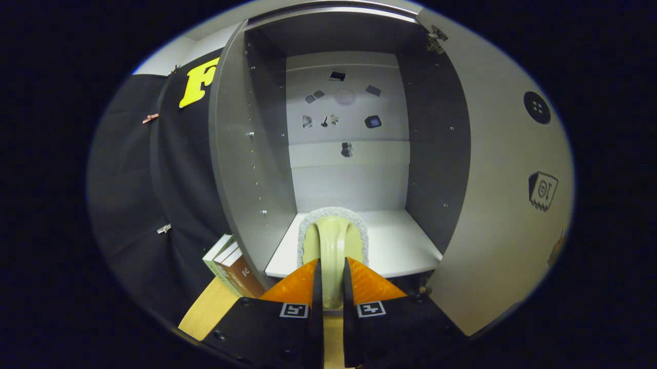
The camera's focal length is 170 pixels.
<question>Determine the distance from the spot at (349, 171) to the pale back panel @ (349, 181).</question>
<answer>3.4 cm.</answer>
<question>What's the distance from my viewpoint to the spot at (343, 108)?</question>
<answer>40.3 cm.</answer>
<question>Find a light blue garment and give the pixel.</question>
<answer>No light blue garment in this image.</answer>
